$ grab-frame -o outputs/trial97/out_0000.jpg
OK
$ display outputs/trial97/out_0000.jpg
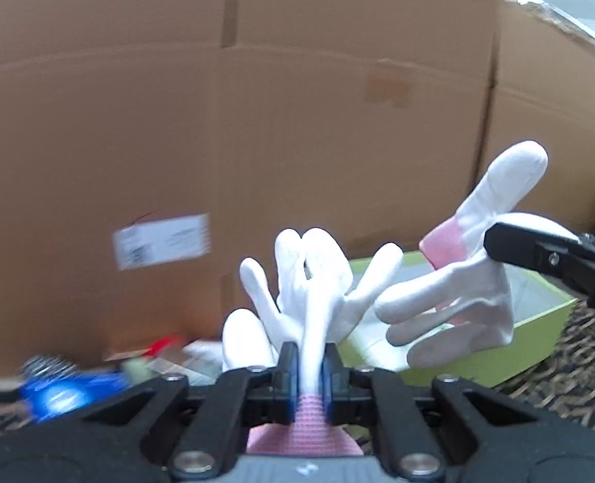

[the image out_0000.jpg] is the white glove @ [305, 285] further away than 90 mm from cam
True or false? true
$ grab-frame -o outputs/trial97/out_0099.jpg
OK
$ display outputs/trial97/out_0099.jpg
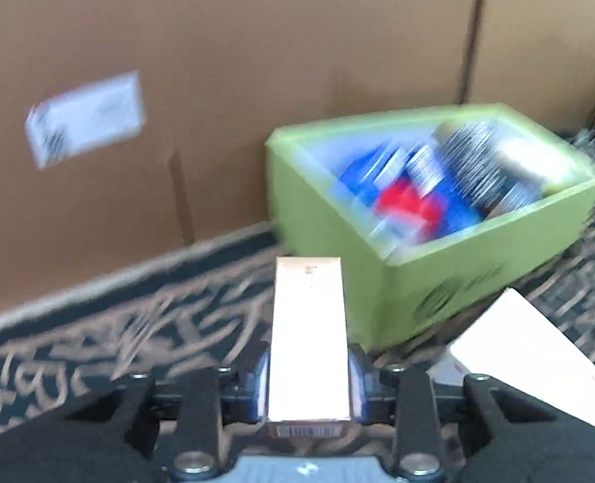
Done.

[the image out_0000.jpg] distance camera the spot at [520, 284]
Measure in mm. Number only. 436
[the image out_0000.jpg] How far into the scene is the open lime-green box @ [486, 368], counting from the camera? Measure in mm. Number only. 327
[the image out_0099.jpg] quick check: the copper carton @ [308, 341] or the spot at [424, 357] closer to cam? copper carton @ [308, 341]
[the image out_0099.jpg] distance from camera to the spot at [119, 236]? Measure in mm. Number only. 291
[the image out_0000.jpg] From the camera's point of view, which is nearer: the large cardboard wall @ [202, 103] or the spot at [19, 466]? spot at [19, 466]
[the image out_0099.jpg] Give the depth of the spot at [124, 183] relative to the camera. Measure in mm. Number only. 270
